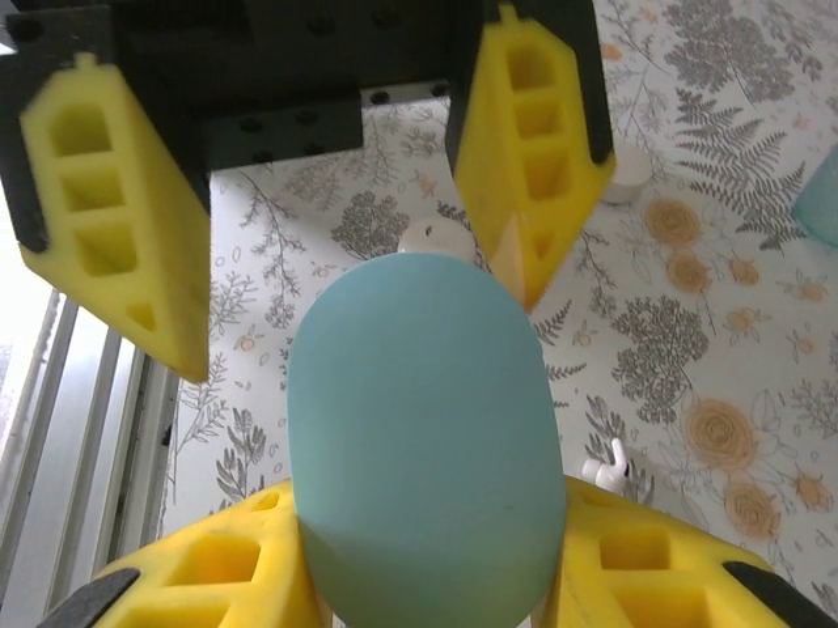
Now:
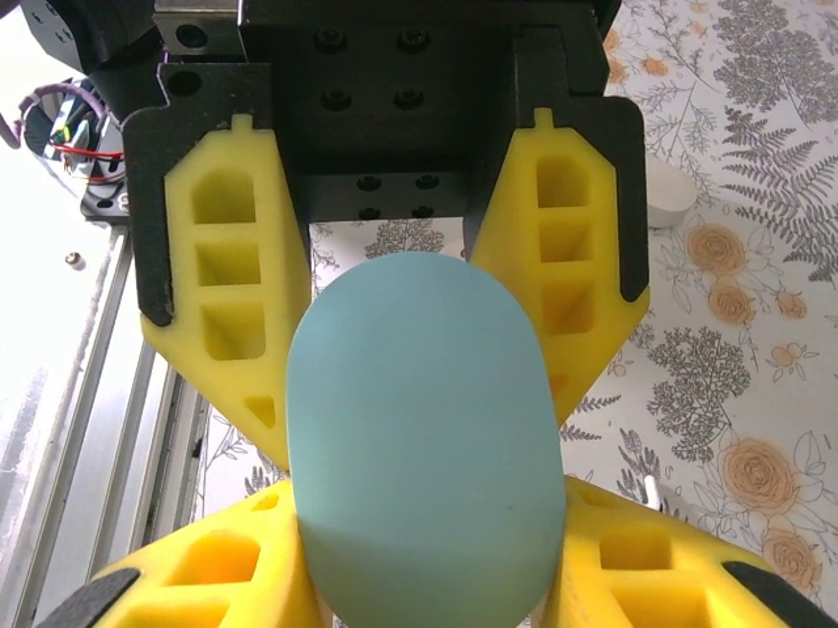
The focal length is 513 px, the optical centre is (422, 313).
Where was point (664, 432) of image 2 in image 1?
[629, 397]
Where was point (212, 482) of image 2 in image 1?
[183, 466]
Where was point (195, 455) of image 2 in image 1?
[165, 443]
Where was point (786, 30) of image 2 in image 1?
[731, 17]
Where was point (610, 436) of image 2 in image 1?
[577, 403]
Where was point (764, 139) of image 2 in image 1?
[713, 118]
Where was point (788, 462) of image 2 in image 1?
[746, 420]
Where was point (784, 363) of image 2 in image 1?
[740, 327]
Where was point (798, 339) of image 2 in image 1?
[751, 304]
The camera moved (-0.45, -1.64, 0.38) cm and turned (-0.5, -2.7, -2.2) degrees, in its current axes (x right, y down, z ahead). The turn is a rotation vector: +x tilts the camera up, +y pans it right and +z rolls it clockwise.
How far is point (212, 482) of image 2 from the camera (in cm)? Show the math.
In image 1: (183, 466)
Lens distortion: small
Corrected for the turn = (183, 466) rotated by (0.5, 2.7, 2.2) degrees = (207, 449)
Parallax in y = 449 - 482 = -33 px
Pixels from centre = 449 - 313 = 136 px
Depth = (focal length * move down - pixels from centre * move ahead) / parallax = (513 * (-1.64) - 136 * 0.38) / (-33) = (-841.32 - 51.68) / (-33) = -893 / (-33) = 27.1 cm
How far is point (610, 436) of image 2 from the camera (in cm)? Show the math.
In image 1: (577, 403)
Lens distortion: small
Corrected for the turn = (577, 403) rotated by (0.5, 2.7, 2.2) degrees = (600, 406)
Parallax in y = 406 - 436 = -30 px
Pixels from centre = 406 - 313 = 93 px
Depth = (focal length * move down - pixels from centre * move ahead) / parallax = (513 * (-1.64) - 93 * 0.38) / (-30) = (-841.32 - 35.34) / (-30) = -876.66 / (-30) = 29.2 cm
